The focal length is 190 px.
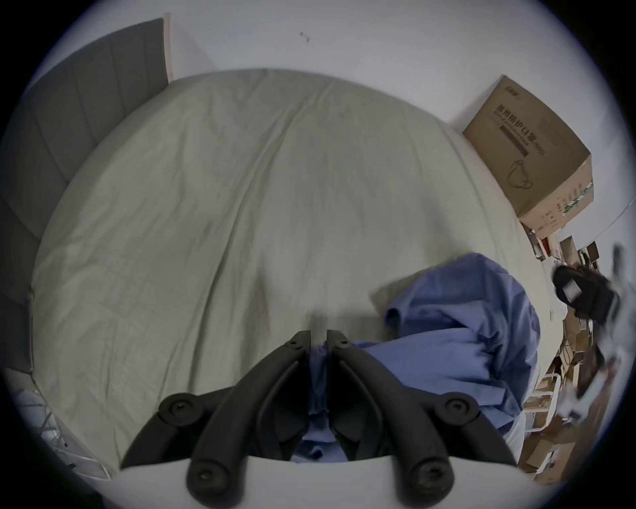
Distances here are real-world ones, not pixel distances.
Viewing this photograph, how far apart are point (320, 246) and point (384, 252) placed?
79mm

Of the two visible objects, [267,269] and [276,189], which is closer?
[267,269]

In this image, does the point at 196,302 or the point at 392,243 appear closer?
the point at 196,302

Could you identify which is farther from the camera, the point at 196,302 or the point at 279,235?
the point at 279,235

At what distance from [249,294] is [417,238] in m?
0.224

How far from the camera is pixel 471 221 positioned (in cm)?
30.4

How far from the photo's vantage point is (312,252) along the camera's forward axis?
7.75 inches

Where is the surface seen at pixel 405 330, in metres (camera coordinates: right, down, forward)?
(0.093, 0.080, 0.176)

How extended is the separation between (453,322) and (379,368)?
0.184 m

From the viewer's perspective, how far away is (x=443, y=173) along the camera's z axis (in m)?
0.354

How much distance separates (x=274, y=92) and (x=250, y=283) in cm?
49.3

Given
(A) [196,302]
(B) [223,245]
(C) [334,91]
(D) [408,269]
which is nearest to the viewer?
(A) [196,302]

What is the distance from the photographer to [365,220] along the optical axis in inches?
9.08

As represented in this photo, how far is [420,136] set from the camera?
42.1 centimetres

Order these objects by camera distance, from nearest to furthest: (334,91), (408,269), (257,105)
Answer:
1. (408,269)
2. (257,105)
3. (334,91)

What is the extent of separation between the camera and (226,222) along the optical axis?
0.189m

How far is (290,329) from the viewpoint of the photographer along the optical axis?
0.529 ft

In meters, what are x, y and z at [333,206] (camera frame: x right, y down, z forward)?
(0.019, -0.061, 0.229)

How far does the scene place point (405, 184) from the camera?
286 mm

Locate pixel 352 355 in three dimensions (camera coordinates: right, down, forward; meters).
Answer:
(0.016, 0.046, 0.078)

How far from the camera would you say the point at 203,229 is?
180 millimetres

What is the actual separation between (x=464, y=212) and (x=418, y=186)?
128 millimetres

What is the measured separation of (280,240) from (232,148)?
17.7 centimetres
